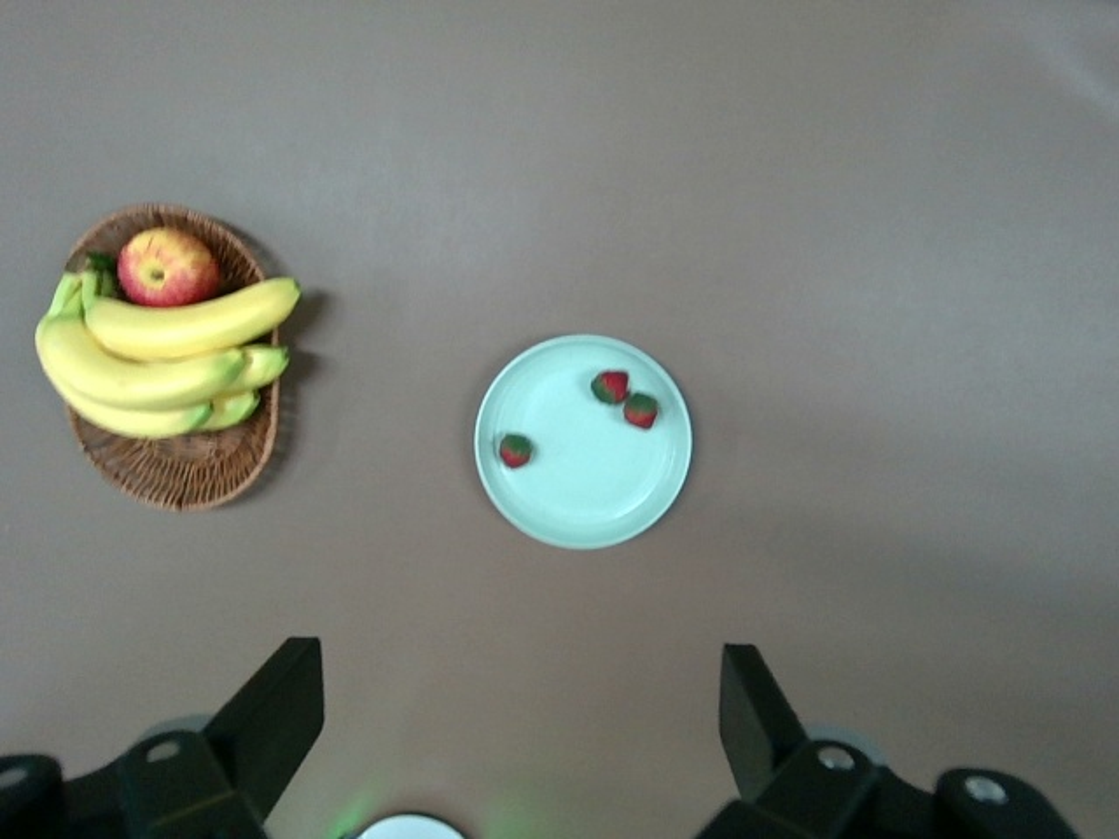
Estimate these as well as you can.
If one arm comes in from the left edge of the photo and another from the right, which arm is nearer to the brown wicker basket at (200, 471), right or left?
left
If you stood behind the camera looking the way it points, which hand would be on the side of the brown wicker basket at (200, 471): left or right?
left
